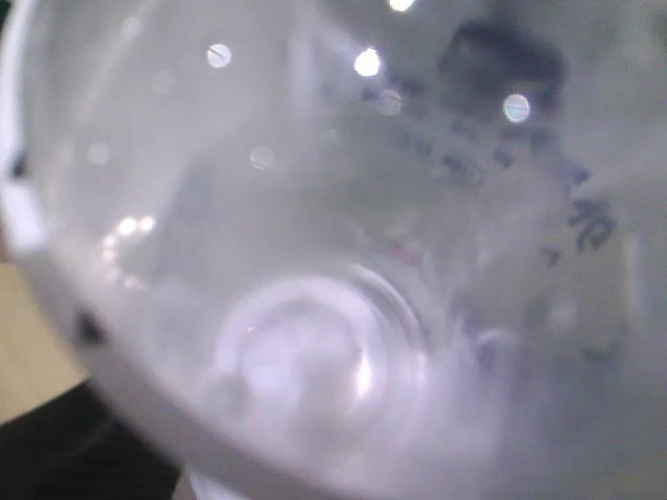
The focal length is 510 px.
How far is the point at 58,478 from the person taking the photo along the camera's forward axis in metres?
0.056

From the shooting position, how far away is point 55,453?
6.2cm

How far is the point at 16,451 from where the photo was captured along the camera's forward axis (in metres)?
0.063

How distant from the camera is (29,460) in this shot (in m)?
0.060

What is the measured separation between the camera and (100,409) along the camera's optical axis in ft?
0.247

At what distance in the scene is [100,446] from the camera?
0.066 m

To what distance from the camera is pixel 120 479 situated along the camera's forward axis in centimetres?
7.1

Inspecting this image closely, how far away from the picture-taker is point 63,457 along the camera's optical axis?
2.41 inches

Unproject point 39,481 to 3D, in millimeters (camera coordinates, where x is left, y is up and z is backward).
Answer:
(31, -27, -55)

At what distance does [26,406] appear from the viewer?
0.407 metres
